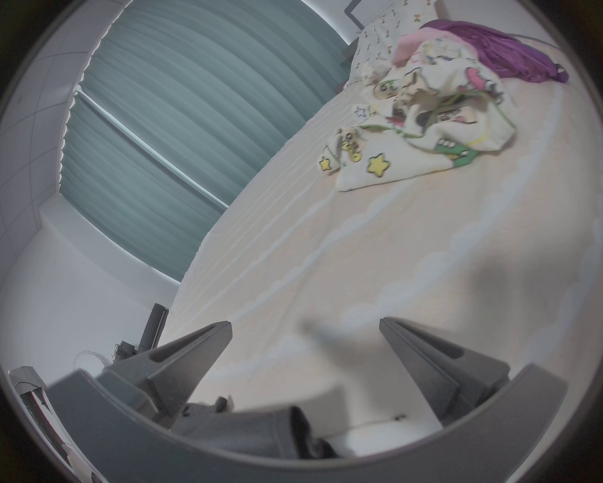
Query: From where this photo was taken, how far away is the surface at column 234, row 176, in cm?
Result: 134.6 centimeters
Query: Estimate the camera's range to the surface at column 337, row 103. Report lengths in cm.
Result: 60.5 centimeters
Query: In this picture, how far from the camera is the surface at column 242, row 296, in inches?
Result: 9.1 inches
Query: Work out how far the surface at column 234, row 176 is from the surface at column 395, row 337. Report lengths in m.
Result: 1.565 meters
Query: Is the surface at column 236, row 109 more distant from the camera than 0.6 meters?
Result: yes
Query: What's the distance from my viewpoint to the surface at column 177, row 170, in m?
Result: 1.181 meters
